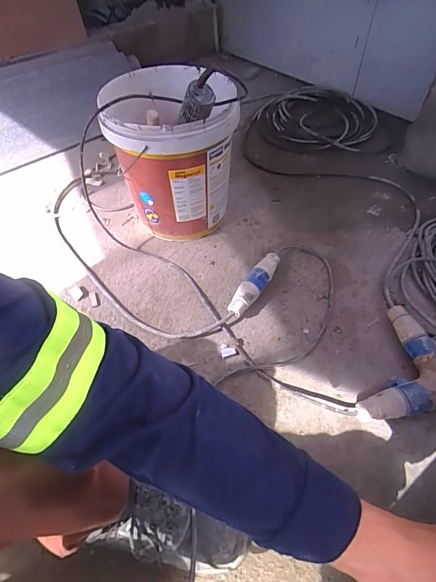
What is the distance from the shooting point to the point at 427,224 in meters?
0.905

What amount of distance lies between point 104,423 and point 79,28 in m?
1.680

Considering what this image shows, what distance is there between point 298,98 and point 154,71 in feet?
2.571

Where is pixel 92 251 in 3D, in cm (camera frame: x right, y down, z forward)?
(-33.1, -10.5, 88.7)

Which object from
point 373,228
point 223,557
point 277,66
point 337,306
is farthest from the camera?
point 277,66

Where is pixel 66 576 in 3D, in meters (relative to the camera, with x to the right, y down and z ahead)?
(-0.221, 0.416, 0.491)

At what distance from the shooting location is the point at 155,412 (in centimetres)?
25.1

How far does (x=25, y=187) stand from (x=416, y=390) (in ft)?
3.730

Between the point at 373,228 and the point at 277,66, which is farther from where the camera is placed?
the point at 277,66

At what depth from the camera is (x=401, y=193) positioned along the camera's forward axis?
1003 mm

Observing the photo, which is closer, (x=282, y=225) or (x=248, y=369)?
(x=248, y=369)

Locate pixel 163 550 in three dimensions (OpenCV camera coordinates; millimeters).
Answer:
(-72, 346, 450)

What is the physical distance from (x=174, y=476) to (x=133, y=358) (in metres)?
0.096

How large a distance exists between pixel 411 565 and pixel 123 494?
0.275 m

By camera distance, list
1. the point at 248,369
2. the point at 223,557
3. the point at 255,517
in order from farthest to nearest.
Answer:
the point at 248,369
the point at 223,557
the point at 255,517

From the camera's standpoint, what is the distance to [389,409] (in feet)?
1.909

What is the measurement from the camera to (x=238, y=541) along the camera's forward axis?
0.456 meters

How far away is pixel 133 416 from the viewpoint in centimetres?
24.8

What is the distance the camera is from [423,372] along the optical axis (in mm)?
623

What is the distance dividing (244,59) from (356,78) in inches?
21.61

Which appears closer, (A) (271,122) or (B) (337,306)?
(B) (337,306)

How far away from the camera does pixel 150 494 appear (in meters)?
0.460

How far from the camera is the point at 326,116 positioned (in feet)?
4.225
